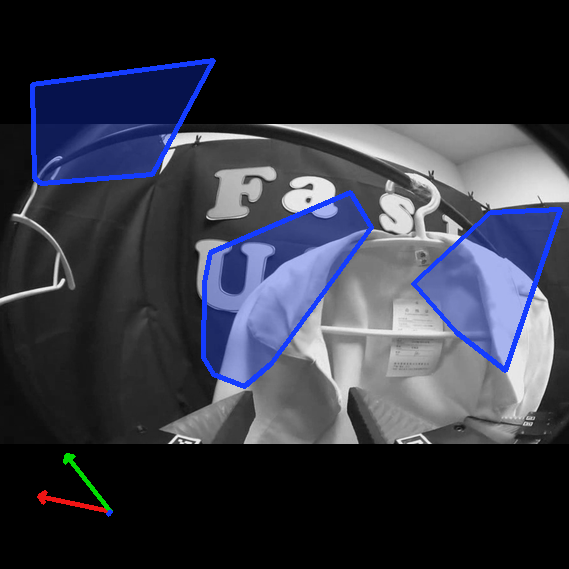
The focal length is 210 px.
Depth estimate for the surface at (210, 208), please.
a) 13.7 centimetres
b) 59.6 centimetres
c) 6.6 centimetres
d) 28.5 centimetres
b)

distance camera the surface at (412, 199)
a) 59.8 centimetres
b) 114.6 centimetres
a)

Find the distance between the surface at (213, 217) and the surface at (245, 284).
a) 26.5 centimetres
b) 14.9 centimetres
a)

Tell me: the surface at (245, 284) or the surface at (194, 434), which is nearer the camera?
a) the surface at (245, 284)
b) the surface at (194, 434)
b)

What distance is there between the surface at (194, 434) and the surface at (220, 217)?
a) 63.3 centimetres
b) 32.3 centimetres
a)

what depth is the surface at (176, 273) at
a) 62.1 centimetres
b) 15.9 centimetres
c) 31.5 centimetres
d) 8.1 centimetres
a)

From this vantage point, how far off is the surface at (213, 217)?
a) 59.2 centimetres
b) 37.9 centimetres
a)

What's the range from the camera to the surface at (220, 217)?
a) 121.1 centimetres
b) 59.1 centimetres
b)

